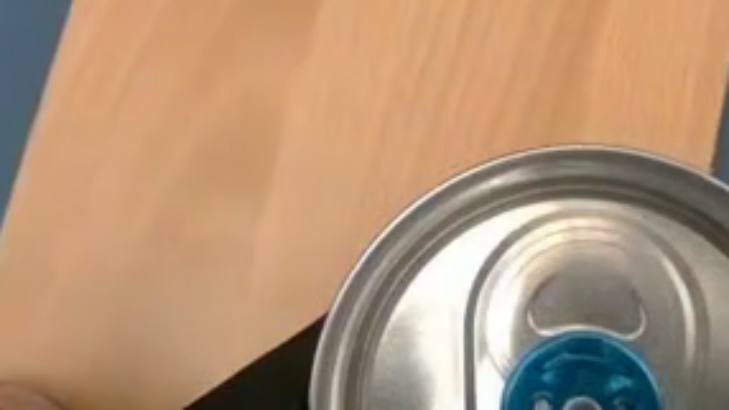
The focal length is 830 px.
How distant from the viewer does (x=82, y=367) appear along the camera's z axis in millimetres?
242

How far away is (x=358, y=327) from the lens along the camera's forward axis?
83 mm

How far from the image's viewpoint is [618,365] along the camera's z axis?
0.248ft

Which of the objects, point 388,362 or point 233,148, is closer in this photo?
point 388,362

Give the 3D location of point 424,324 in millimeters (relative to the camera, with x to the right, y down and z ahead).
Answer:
(6, 12, 82)

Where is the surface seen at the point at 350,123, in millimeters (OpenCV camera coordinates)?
(-3, -24, 246)

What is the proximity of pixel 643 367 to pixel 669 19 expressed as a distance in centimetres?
19.4

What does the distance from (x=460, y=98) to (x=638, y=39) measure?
58 millimetres

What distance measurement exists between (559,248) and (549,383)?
0.043 ft

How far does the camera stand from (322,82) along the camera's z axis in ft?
0.81

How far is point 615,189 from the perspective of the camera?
8.0 cm

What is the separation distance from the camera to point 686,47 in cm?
24.1

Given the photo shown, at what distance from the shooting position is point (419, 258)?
0.272ft

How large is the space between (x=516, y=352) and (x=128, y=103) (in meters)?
0.20

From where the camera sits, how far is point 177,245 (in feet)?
0.80

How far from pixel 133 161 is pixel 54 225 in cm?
2.8

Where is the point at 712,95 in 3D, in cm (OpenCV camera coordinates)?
(10.6, -3.3, 23.8)

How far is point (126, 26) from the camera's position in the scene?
25.4 centimetres

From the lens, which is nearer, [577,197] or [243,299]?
[577,197]

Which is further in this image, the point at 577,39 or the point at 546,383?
the point at 577,39

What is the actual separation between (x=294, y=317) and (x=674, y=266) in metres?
0.17
